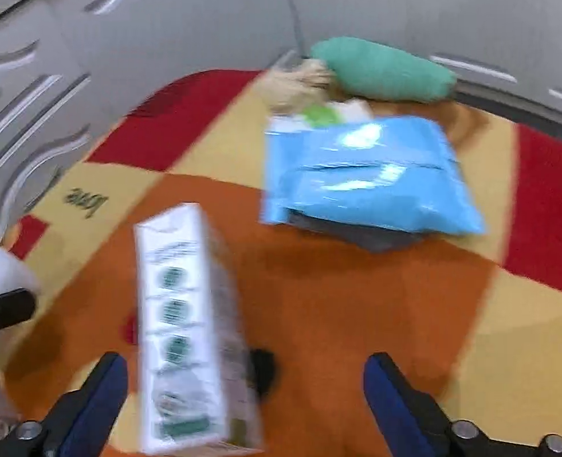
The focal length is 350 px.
Q: Estimate how far pixel [486, 414] lies from pixel [140, 22] in the physical scene. Answer in millimeters.
A: 864 mm
Q: Which one is farther, camera-wise: pixel [467, 411] or pixel [140, 22]?
A: pixel [140, 22]
Q: Who is nearer to the camera, pixel [318, 130] or pixel [378, 448]?
A: pixel [378, 448]
Q: Does pixel [55, 299] appear closer to the camera than pixel [486, 414] in this picture?
A: no
Q: Distance of pixel [34, 439] from the lens (millimeters)?
A: 56 mm
Q: Give an estimate of the distance between pixel [55, 299] and pixel [467, 411]. Answer in millimeters.
A: 275 mm
Q: What distance is there between pixel [34, 439] and pixel [378, 448] (millimeters)?
A: 137 mm
